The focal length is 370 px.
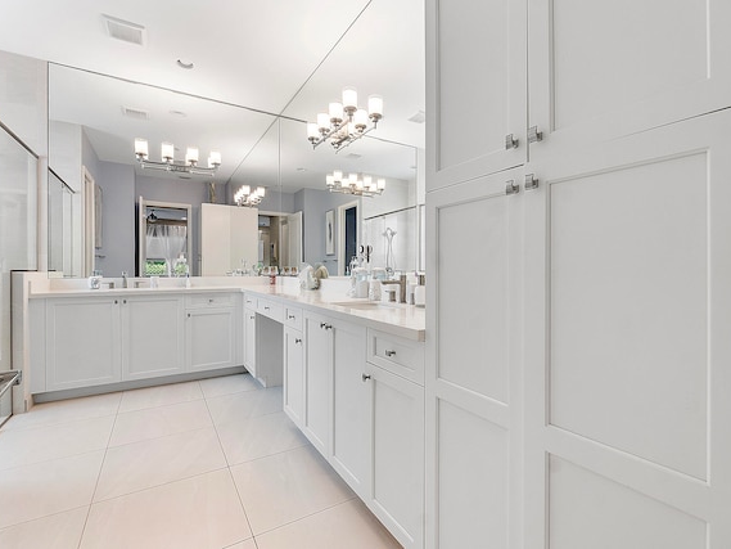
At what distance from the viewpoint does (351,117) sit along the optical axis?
9.35 ft

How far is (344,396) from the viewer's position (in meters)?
1.69

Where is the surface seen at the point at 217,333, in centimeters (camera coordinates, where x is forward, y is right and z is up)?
(375, -149, -60)

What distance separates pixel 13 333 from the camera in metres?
2.88

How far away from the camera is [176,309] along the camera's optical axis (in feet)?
11.7

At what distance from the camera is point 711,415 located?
0.59 m

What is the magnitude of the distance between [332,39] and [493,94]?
7.73ft

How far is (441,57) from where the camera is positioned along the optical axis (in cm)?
115

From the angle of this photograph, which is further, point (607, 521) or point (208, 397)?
point (208, 397)

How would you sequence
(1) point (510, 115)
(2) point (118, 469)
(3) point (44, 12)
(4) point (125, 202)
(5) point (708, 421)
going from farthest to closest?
(4) point (125, 202) → (3) point (44, 12) → (2) point (118, 469) → (1) point (510, 115) → (5) point (708, 421)

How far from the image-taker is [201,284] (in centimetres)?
419

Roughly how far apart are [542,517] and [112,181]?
4.65m

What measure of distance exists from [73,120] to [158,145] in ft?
2.38

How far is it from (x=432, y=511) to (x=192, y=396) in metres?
2.72

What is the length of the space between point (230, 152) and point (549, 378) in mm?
4317

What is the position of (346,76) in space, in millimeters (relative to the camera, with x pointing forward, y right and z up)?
(3022, -155, 1627)

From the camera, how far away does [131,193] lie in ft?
13.1

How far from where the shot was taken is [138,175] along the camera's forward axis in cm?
400

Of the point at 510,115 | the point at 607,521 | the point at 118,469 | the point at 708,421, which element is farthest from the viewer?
the point at 118,469

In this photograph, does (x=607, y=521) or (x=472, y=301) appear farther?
(x=472, y=301)

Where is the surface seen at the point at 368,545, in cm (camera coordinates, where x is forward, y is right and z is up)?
(148, 1, -110)

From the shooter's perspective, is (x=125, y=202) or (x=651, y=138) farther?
(x=125, y=202)

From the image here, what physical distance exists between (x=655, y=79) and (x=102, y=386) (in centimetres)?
415
